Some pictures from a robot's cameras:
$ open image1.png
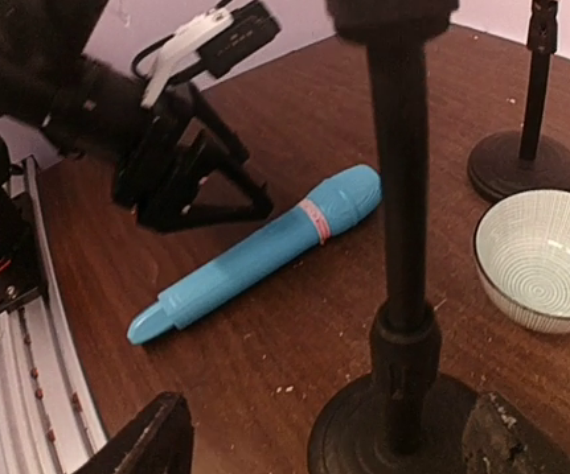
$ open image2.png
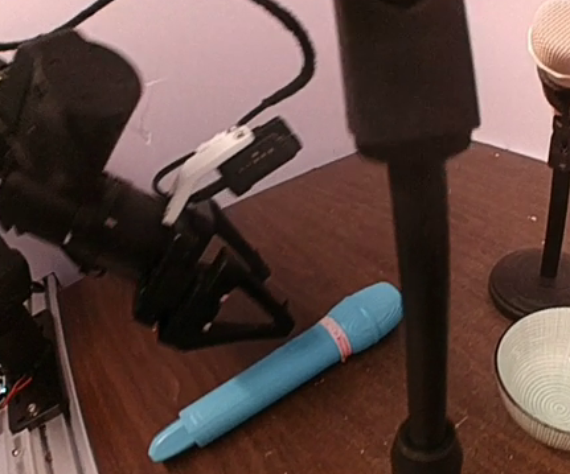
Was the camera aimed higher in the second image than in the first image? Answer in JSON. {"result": "yes"}
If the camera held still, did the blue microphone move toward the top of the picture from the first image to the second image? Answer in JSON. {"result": "no"}
